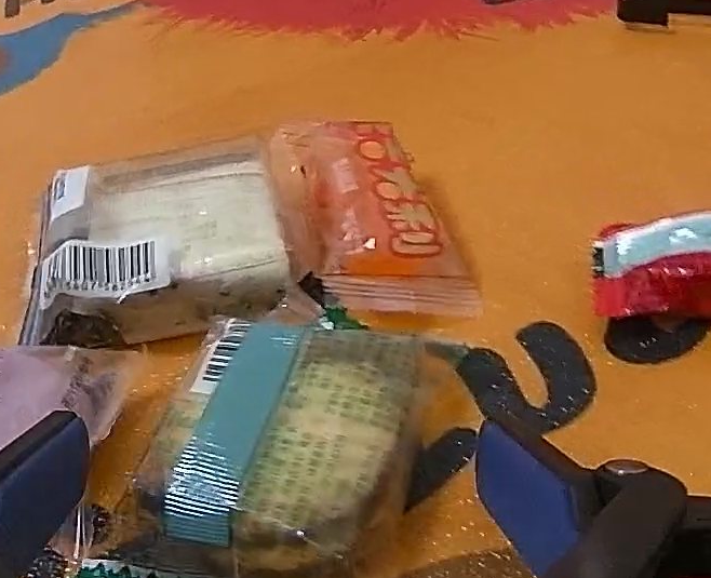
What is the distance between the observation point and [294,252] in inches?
7.67

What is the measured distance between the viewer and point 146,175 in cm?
21.4

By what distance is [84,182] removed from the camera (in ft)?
0.680

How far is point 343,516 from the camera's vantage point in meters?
0.140

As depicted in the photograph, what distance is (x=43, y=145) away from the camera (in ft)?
0.935

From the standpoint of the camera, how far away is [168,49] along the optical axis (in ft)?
1.089

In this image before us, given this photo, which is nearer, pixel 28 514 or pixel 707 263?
pixel 28 514

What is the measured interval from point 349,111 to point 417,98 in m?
0.024

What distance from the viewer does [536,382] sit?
180 mm

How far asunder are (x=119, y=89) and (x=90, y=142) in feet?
0.127

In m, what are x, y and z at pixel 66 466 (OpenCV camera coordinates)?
(-0.043, 0.027, 0.115)

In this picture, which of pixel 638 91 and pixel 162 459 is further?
pixel 638 91

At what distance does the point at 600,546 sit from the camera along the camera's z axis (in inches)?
3.11

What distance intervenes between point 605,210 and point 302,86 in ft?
0.412

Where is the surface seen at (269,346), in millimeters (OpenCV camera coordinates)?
(-18, 12, 167)

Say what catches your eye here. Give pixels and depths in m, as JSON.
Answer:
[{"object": "teal-banded cake packet", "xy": [293, 452], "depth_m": 0.147}]

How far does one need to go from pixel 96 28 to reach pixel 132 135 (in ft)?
0.377

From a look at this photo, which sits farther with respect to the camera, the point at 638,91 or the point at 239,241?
the point at 638,91
